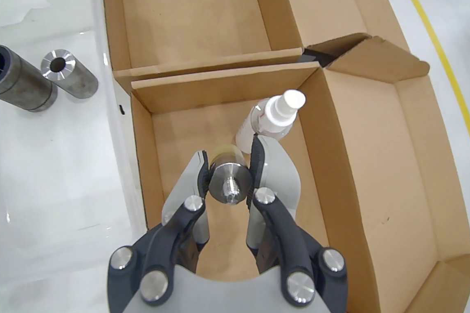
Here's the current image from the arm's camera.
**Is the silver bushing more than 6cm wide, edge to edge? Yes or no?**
No.

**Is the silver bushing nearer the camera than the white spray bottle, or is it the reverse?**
The white spray bottle.

